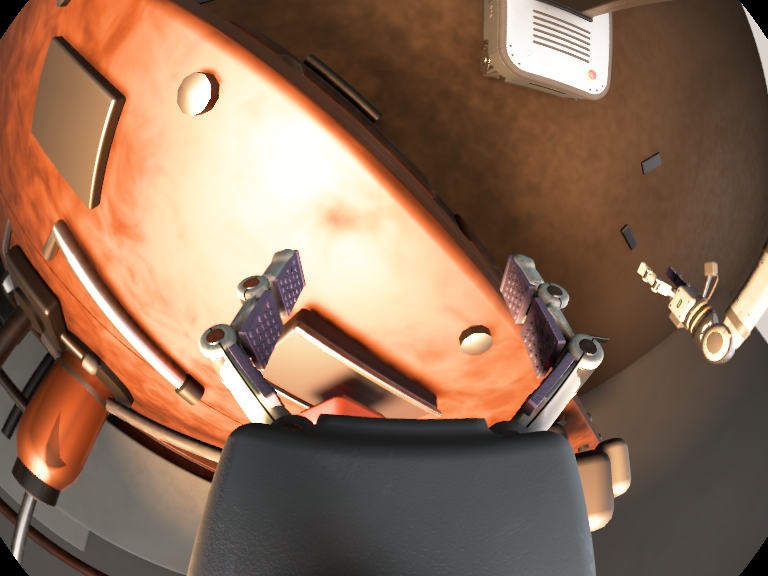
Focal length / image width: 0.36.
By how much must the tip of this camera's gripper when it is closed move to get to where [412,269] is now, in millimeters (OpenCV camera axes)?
(10, -3, 56)

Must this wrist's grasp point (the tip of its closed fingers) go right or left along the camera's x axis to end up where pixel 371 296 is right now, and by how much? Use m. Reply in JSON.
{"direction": "left", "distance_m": 0.020}

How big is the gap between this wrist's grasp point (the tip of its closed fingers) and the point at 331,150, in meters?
0.083

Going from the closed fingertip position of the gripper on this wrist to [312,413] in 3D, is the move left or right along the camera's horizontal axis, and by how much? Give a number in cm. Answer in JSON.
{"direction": "left", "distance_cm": 7.3}

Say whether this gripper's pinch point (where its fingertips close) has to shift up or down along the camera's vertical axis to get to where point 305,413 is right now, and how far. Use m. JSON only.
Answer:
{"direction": "down", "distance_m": 0.125}

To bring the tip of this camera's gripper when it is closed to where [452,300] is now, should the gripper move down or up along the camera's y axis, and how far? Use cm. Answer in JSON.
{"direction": "down", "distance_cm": 2.0}

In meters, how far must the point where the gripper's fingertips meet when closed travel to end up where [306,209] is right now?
0.080

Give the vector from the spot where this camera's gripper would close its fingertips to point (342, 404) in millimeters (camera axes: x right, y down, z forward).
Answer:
(-43, 103, 66)

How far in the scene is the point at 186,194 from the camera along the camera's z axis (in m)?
0.163

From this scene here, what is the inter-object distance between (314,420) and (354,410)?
0.119 ft

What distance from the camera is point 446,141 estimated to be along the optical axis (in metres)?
0.911

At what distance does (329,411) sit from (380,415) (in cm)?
5.0

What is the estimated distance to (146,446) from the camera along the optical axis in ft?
2.318

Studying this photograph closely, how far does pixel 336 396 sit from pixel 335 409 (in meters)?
0.013

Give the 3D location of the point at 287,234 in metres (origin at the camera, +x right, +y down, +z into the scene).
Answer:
(-0.068, -0.037, 0.183)

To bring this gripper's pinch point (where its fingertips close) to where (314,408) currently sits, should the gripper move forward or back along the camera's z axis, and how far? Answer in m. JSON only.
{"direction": "forward", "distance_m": 0.082}

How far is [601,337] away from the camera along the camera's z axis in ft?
4.871

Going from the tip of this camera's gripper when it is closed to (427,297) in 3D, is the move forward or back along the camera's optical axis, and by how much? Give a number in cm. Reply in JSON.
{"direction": "forward", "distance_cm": 7.1}

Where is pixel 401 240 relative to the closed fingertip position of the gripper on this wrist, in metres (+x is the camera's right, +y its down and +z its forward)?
(0.002, -0.022, 0.043)

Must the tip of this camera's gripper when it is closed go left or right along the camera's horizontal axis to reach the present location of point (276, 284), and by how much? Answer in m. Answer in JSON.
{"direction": "left", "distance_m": 0.057}
